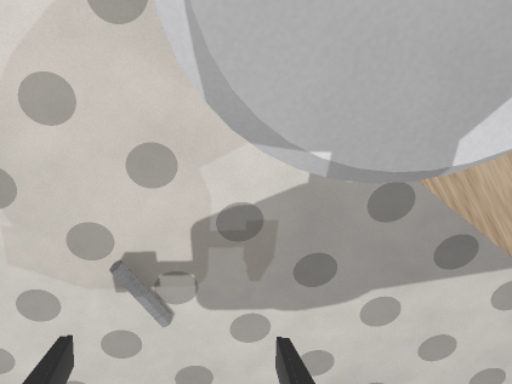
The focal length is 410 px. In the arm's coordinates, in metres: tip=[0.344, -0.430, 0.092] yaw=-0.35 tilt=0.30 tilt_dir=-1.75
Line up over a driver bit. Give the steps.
Driver bit: at (141, 293)
Spot straight below the gripper: (175, 264)
Error right in the image ≈ -0.018 m
Error up in the image ≈ -0.012 m
Image right, in the arm's axes = (cos(yaw), sin(yaw)) = (cos(-0.35), sin(-0.35)) = (0.939, -0.343)
Image up, in the arm's axes = (-sin(yaw), cos(yaw)) = (0.343, 0.939)
Move = error right × image right + error up × image up = -0.018 × (0.939, -0.343) + (-0.012) × (0.343, 0.939) = (-0.021, -0.005) m
New position = tip + move = (0.344, -0.430) + (-0.021, -0.005) = (0.323, -0.435) m
Length of the move = √((-0.021)² + (-0.005)²) = 0.022 m
Lined up already (within 0.02 m)? 0.022 ≥ 0.02, so no
